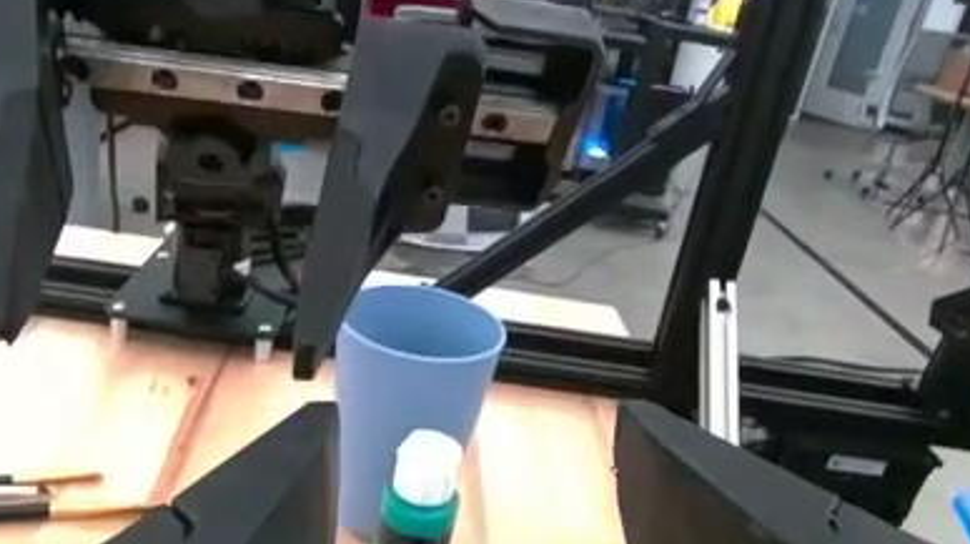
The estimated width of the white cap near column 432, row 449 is 25 mm.
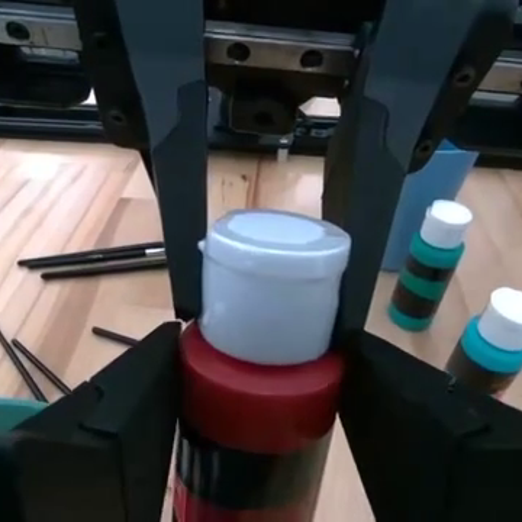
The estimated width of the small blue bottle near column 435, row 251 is 31 mm.
